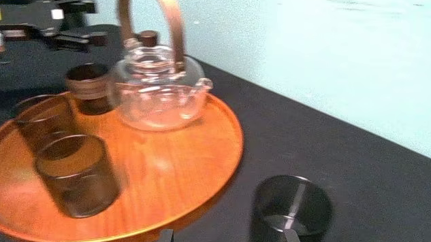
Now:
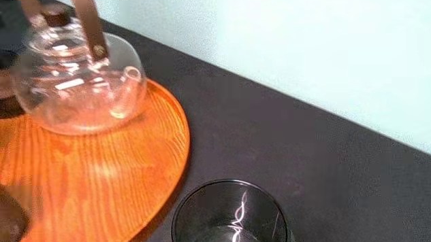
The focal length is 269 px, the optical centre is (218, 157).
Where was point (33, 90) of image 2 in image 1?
[121, 92]
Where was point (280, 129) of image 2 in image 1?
[315, 137]
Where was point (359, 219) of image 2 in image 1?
[384, 209]
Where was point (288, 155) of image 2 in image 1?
[323, 157]
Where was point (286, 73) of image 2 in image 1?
[322, 94]
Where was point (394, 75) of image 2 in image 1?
[416, 96]
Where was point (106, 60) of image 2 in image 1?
[184, 72]
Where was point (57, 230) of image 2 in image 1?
[141, 195]
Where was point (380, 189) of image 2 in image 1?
[402, 189]
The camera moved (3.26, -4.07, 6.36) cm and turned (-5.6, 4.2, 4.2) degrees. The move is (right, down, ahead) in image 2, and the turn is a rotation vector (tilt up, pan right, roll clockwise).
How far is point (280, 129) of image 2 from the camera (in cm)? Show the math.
In image 1: (315, 137)
Lens distortion: small
Corrected for the turn = (315, 137) rotated by (5.6, -4.2, -4.2) degrees = (292, 105)
Shift in y = 105 - 129 = -24 px
Pixels from centre = 105 - 157 = -52 px
Depth = (focal length · move down - pixels from centre · move ahead) / shift = (269 · (-4.07) - (-52) · 6.36) / (-24) = (-1094.83 - (-330.72)) / (-24) = -764.11 / (-24) = 31.8 cm
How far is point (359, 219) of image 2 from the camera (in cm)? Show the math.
In image 1: (384, 209)
Lens distortion: small
Corrected for the turn = (384, 209) rotated by (5.6, -4.2, -4.2) degrees = (358, 170)
Shift in y = 170 - 219 = -49 px
Pixels from centre = 170 - 157 = 13 px
Depth = (focal length · move down - pixels from centre · move ahead) / shift = (269 · (-4.07) - 13 · 6.36) / (-49) = (-1094.83 - 82.68) / (-49) = -1177.51 / (-49) = 24.0 cm
